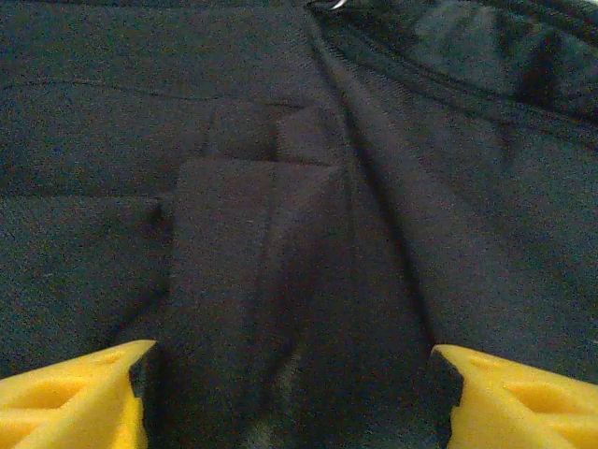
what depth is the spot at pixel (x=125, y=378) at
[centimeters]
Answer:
roughly 7.5 centimetres
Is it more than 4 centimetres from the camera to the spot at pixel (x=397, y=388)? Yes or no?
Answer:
yes
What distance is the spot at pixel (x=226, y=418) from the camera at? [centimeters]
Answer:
roughly 7.9 centimetres
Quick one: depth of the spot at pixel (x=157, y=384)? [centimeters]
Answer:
roughly 9.1 centimetres
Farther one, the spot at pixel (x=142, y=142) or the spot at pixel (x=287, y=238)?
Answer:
the spot at pixel (x=142, y=142)
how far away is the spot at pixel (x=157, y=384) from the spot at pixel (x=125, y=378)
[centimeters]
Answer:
roughly 1.8 centimetres
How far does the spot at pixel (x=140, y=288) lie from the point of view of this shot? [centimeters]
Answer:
roughly 10.0 centimetres
